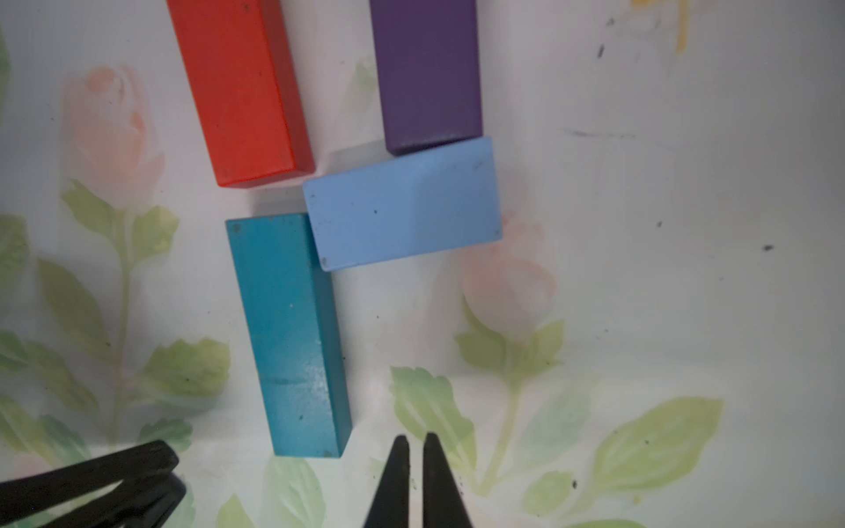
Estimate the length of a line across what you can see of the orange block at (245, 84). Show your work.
True span ≈ 3.1 cm
Edges: (193, 96), (294, 74)
Span in the image = √((294 - 193)² + (96 - 74)²) = 103 px
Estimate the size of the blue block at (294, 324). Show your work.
True span ≈ 8.7 cm
Edges: (271, 216), (322, 457)
Span in the image = √((322 - 271)² + (457 - 216)²) = 246 px
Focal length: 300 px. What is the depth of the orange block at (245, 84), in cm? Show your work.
Distance from the camera = focal length × true span / span in the image = 300 × 3.1 / 103 = 9.0 cm
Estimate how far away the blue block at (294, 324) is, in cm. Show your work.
Distance from the camera = focal length × true span / span in the image = 300 × 8.7 / 246 = 10.6 cm
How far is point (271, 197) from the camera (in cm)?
11.0
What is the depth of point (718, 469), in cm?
11.0
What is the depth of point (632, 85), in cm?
8.8
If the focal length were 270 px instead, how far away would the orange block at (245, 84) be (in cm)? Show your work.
Distance from the camera = focal length × true span / span in the image = 270 × 3.1 / 103 = 8.1 cm
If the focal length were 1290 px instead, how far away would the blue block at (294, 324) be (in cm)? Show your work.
Distance from the camera = focal length × true span / span in the image = 1290 × 8.7 / 246 = 45.6 cm
